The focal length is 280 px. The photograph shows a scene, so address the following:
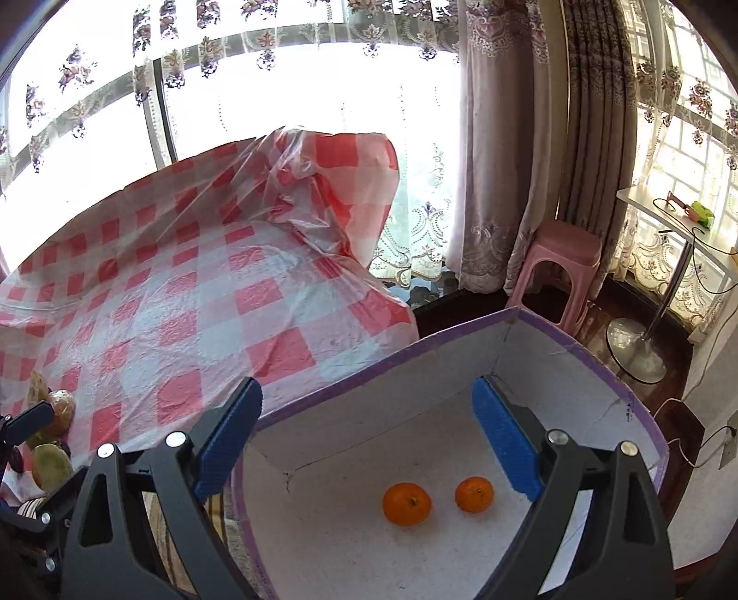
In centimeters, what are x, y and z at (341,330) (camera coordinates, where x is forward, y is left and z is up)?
(27.0, 2.6, -2.5)

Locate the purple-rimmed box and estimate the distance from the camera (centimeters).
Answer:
(462, 332), 25.9 centimeters

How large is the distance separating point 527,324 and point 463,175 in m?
0.82

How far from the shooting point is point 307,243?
390 mm

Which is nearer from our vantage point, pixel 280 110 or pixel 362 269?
pixel 362 269

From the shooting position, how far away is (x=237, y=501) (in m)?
0.14

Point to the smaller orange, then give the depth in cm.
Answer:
[474, 494], 20.2 cm

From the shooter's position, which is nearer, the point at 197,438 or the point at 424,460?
the point at 197,438

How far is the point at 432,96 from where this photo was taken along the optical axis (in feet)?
2.44

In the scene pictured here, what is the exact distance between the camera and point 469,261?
1.10 m

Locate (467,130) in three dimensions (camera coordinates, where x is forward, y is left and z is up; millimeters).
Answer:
(790, -337, 586)

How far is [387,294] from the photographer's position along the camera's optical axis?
30.3cm

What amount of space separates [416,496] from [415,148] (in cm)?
96.5

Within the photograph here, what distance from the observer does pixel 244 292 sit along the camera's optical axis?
333 millimetres

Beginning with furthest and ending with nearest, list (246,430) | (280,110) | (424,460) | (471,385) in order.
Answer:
(280,110) > (471,385) > (424,460) > (246,430)

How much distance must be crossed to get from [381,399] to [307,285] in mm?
159

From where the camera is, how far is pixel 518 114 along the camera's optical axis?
0.66 m

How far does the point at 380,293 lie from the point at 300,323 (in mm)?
89

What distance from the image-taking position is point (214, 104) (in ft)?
1.68
